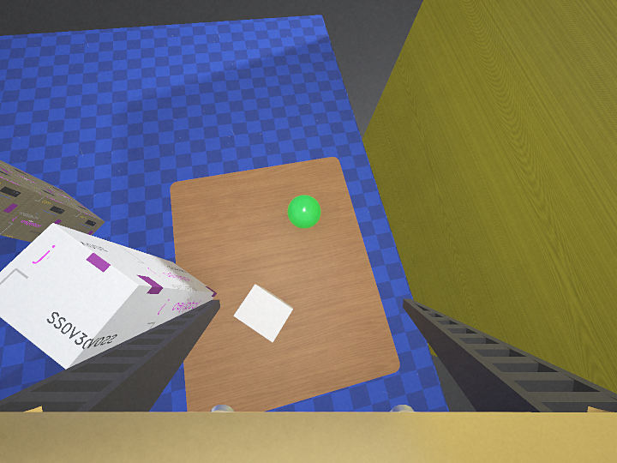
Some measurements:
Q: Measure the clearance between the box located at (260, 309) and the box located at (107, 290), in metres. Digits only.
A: 0.059
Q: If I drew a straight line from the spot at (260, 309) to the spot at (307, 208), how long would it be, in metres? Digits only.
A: 0.166
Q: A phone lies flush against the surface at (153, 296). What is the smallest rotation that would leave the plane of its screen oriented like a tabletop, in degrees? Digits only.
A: 90
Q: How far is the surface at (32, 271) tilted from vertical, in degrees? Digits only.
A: 90
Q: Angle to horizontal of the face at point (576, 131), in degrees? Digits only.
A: 90
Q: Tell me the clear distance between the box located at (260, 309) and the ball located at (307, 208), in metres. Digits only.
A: 0.111
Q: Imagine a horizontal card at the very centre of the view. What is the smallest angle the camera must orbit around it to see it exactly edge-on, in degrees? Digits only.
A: 73
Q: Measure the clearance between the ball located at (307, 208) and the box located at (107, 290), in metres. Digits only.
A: 0.162
